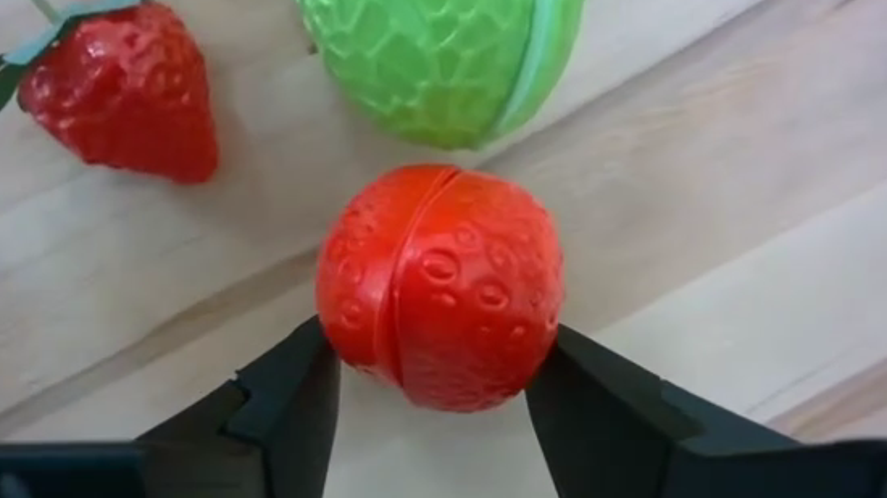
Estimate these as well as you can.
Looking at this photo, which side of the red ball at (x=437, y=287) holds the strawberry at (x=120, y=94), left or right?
left
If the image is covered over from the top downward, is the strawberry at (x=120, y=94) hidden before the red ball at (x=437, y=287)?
yes
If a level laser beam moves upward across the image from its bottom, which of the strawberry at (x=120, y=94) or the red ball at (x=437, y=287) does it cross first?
the red ball
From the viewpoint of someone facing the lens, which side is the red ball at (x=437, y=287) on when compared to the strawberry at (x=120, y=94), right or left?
left
